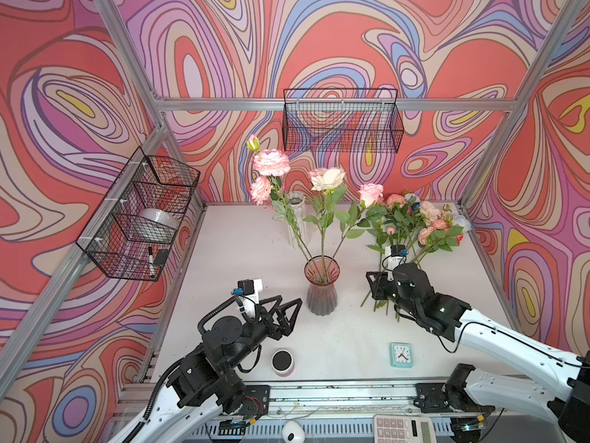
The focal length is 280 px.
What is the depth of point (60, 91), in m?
0.597
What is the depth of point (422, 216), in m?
1.105
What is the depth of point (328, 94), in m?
0.933
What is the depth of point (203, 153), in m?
1.078
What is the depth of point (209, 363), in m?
0.551
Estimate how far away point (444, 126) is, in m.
1.028
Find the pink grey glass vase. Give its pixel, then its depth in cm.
(321, 272), 80.8 cm
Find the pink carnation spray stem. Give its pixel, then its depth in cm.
(268, 165), 57.9 cm
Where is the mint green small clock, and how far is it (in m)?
(401, 354), 0.806 m
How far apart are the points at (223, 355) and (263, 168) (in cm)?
38.0
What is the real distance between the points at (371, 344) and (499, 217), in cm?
68.0
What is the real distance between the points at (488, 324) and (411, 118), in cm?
76.4
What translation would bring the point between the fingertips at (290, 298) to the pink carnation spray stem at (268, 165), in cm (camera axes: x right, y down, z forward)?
-3.4, -31.0, -11.6
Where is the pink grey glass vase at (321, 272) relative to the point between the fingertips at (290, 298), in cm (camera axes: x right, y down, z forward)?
7.9, -4.9, 11.3
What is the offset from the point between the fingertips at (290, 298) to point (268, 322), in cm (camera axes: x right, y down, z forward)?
-3.6, 2.4, -10.3
